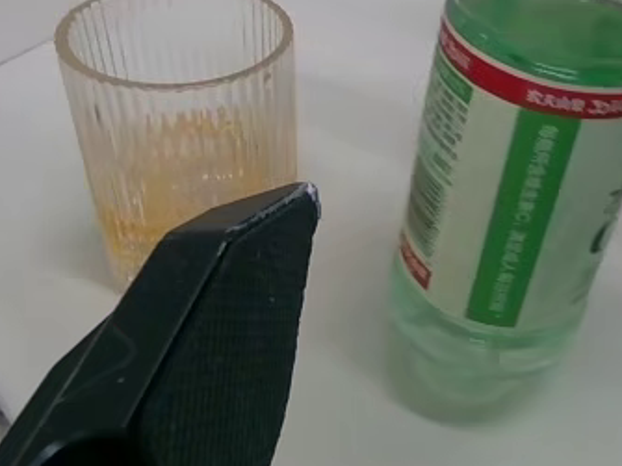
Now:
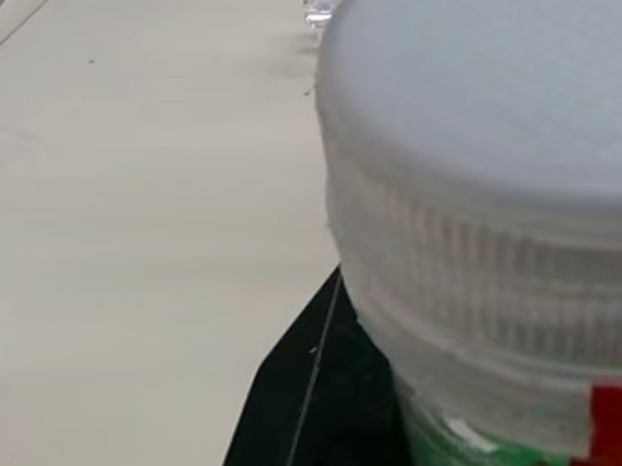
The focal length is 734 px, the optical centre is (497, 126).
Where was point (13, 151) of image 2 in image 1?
out of view
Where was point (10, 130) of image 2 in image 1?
out of view
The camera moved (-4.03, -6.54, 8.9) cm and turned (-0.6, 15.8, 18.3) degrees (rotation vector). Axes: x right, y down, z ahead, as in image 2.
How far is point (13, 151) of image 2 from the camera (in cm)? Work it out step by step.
Same point in image 1: out of view, so can't triangulate
Depth by eye ≈ 35.2 cm
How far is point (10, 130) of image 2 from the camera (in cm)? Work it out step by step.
Same point in image 1: out of view, so can't triangulate
Depth by eye ≈ 36.6 cm
